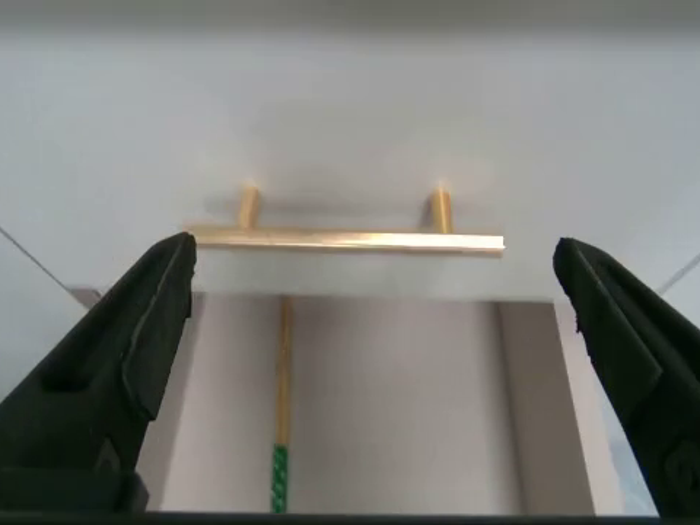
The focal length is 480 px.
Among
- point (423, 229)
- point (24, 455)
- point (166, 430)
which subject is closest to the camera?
point (24, 455)

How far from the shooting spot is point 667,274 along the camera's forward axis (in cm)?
30.5

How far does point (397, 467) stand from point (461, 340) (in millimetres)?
148

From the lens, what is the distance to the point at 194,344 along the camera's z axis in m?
0.492

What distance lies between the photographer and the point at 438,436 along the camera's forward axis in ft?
1.527

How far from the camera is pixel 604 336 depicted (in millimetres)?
100

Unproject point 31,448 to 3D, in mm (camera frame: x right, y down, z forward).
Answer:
(-43, 25, 63)

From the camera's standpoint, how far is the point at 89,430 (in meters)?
0.070

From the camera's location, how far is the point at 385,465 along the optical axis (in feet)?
1.480

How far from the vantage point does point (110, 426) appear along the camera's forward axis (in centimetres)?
7.6

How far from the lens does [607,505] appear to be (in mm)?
320

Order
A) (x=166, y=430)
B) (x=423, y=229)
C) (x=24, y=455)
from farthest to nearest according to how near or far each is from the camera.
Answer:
(x=166, y=430) → (x=423, y=229) → (x=24, y=455)

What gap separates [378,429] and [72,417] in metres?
0.429

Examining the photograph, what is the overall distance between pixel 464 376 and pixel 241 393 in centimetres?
22.9

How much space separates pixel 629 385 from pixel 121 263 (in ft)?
0.919

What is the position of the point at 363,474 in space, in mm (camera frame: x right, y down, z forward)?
(13, 199, 447)

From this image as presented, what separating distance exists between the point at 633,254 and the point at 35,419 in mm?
305

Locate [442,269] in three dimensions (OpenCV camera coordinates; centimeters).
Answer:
(5.7, 0.4, 29.7)

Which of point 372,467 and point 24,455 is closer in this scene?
point 24,455

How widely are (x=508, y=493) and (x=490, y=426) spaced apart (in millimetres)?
61

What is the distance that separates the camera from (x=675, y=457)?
0.256 feet

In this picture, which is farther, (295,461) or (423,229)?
(295,461)

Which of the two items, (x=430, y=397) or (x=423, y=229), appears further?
(x=430, y=397)
